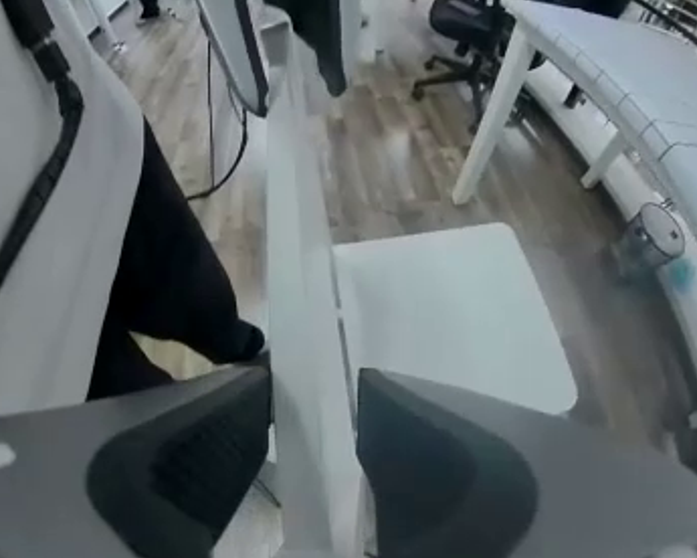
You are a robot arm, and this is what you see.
depth to the spot at pixel column 374, row 219:
1.16m
distant one of the spot at pixel column 168, row 73, the spot at pixel column 106, row 47:
the spot at pixel column 106, row 47
the spot at pixel column 520, row 132 z-depth:
1.39m
the spot at pixel column 243, row 63 range from camera:
0.14m
the spot at pixel column 491, row 203 camera range:
1.20m
sensor-to-spot at pixel column 570, row 174 distance:
1.28m
